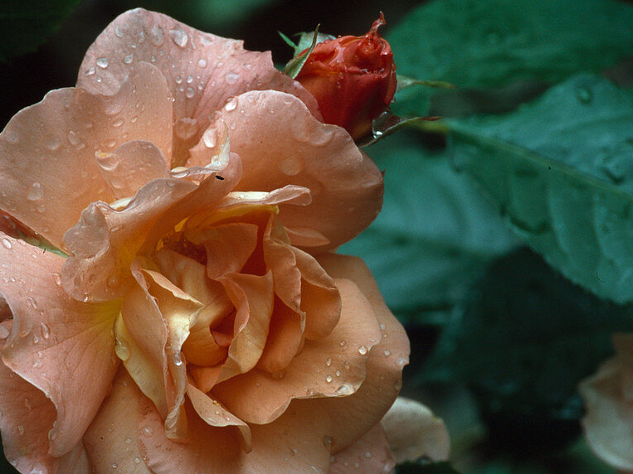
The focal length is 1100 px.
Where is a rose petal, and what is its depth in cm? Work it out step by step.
Location: (182, 70)
Edges: (90, 47), (316, 102)
Span in the image = sqrt((316 - 90)^2 + (102 - 47)^2) = 233 px
Real span: about 4.5 cm
Depth = focal length * real span / span in the image = 1100 * 4.5 / 233 = 21.2 cm
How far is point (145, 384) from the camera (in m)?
0.202
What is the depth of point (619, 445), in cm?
31.0
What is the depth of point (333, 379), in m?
0.205
